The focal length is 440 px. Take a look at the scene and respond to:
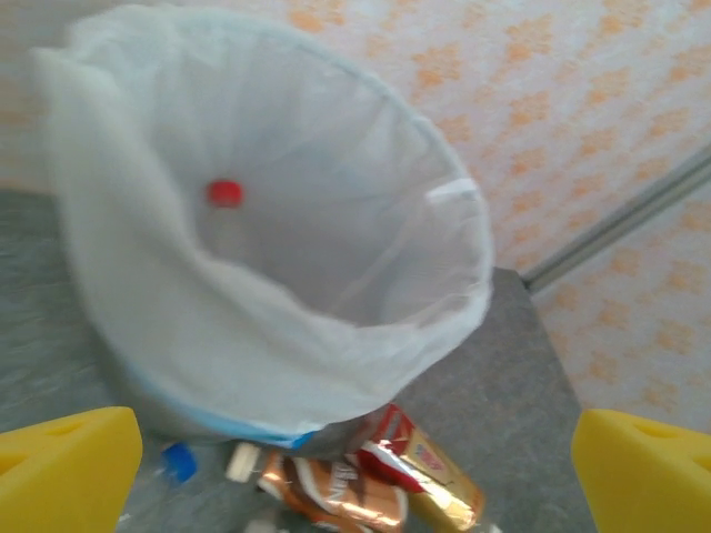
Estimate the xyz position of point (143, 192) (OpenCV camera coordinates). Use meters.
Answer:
(-0.083, -0.030, 0.176)

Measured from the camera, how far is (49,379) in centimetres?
37.3

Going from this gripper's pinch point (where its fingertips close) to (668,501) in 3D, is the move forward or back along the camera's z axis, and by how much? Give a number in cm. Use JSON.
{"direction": "back", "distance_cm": 2.6}

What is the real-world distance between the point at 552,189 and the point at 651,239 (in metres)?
0.212

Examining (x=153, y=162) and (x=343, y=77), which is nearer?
(x=153, y=162)

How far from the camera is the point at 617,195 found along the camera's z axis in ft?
2.312

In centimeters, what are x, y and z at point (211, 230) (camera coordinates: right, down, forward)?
(-12.7, -3.4, 40.2)

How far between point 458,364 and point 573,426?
0.759 ft

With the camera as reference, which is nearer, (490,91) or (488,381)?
(490,91)

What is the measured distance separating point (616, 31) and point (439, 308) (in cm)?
39.8

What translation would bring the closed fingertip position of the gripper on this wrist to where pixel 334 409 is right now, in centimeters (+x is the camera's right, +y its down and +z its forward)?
(-1.0, 5.0, 16.8)

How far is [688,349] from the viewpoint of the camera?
25.57 inches

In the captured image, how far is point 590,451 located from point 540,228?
0.717 metres

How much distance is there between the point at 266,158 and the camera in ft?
1.308

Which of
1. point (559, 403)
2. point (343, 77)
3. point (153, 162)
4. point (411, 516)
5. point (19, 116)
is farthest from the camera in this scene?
point (559, 403)

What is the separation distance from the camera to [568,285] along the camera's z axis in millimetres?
834

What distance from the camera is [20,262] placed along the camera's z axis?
16.23 inches

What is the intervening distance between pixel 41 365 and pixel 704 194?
2.875ft

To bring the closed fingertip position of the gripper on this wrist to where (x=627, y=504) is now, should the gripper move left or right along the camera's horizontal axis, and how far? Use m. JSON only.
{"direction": "right", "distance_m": 0.048}

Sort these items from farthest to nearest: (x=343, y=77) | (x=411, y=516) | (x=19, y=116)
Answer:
1. (x=411, y=516)
2. (x=19, y=116)
3. (x=343, y=77)

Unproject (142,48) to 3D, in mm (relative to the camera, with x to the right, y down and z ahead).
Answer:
(-107, -113, 224)

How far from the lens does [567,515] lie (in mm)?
575

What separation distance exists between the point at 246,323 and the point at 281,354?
0.023 metres

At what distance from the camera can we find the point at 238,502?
392 millimetres

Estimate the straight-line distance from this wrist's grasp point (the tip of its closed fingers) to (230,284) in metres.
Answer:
0.101

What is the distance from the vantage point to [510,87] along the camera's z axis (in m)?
0.482
